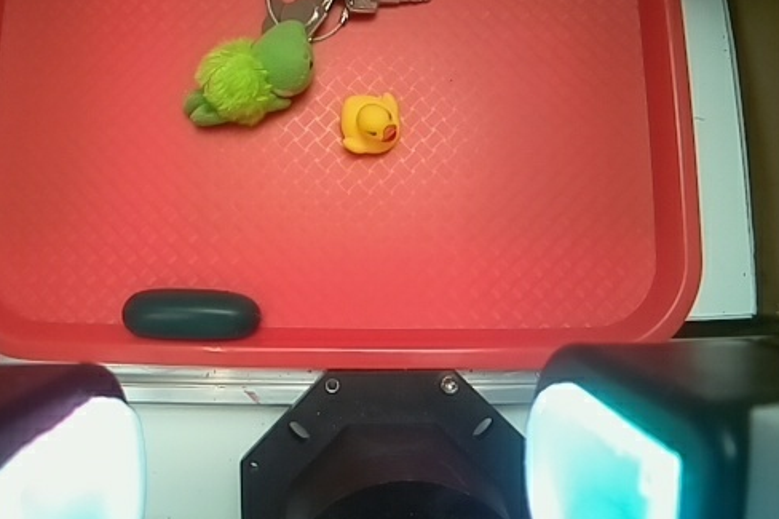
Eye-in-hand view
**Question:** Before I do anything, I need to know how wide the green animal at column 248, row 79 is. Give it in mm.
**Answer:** 42mm

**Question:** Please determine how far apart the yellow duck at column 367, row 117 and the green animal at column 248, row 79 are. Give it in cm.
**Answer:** 6.4cm

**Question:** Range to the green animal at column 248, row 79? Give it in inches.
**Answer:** 10.4in

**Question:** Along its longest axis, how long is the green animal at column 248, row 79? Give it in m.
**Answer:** 0.072m

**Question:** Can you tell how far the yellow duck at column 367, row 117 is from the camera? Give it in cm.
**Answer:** 27.1cm

